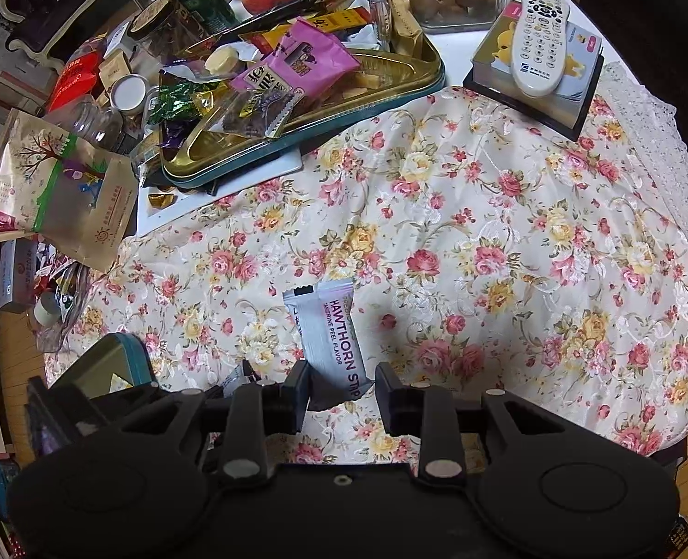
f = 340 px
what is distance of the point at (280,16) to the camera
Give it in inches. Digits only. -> 11.2
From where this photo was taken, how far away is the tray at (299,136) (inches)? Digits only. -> 11.3
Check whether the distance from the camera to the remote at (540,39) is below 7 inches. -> No.
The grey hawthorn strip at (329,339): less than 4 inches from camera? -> No.
